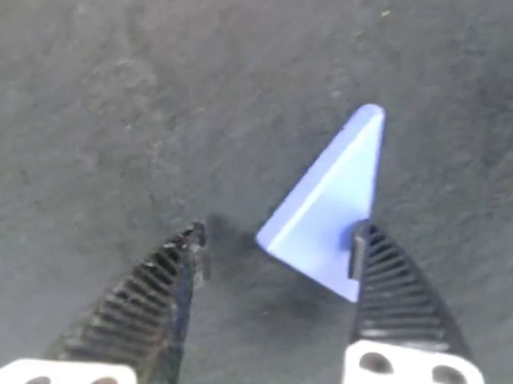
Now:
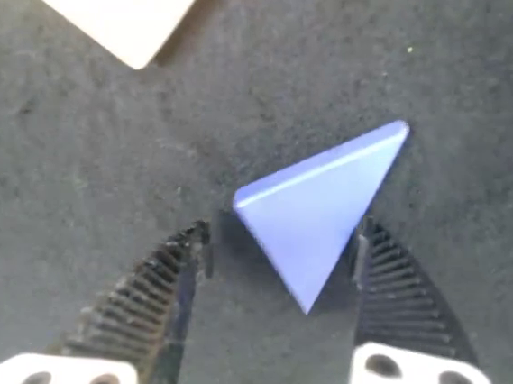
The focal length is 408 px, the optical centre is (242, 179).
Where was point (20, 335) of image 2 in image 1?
out of view
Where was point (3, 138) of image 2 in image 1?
out of view
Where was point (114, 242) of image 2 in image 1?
[47, 179]
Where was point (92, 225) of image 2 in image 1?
[23, 155]
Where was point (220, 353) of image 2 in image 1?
hidden
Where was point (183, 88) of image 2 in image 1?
[159, 7]
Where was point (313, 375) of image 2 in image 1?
[243, 362]
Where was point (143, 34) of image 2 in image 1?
out of view
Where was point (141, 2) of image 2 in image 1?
out of view
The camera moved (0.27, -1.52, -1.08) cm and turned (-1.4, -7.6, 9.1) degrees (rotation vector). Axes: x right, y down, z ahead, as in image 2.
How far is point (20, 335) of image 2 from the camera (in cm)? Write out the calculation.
In image 1: out of view, so can't triangulate
Depth: about 15.0 cm
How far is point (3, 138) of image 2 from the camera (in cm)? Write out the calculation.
In image 1: out of view, so can't triangulate
Depth: about 11.2 cm
